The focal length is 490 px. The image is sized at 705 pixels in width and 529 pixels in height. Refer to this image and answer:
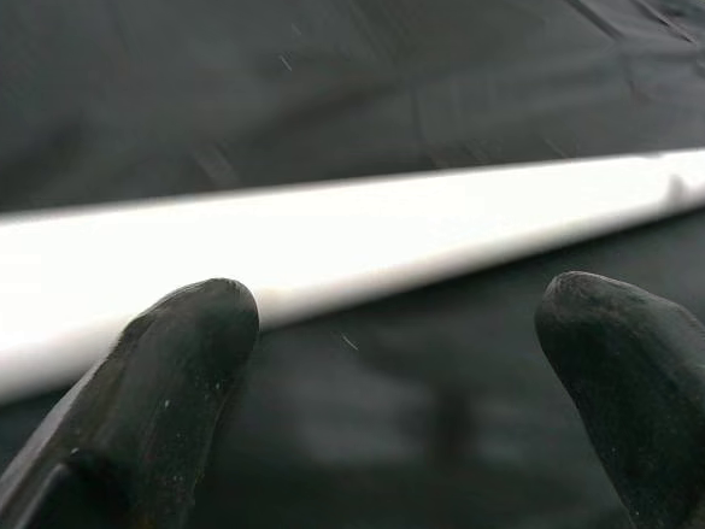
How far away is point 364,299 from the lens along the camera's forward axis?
0.135 meters

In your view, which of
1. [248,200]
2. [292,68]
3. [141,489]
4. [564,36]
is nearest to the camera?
[141,489]

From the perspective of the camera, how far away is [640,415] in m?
0.069

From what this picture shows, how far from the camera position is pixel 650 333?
0.070m

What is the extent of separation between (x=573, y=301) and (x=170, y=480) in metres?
0.071

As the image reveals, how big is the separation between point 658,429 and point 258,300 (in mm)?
89

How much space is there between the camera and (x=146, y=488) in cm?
6.2

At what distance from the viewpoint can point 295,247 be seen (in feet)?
0.426

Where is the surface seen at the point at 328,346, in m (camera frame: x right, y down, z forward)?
(-0.007, 0.024, 0.144)

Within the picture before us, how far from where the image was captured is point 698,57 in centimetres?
36.1

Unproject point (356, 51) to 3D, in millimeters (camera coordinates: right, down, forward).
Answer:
(2, -100, 231)

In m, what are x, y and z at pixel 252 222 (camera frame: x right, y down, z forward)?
(-0.026, -0.011, 0.128)

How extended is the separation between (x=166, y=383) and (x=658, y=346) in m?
0.068

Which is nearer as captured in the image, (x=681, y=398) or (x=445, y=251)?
(x=681, y=398)

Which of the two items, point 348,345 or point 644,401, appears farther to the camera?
point 348,345

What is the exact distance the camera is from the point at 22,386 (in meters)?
0.102

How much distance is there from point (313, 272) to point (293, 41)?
13.8 cm

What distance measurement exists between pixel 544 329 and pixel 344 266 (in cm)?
5.5

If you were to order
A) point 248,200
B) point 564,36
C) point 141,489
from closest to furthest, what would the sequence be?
point 141,489
point 248,200
point 564,36

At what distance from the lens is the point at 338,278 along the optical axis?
132 mm

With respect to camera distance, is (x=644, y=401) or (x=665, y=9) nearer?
(x=644, y=401)

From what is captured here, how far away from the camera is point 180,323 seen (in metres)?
0.076

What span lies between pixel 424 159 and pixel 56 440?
0.164 meters
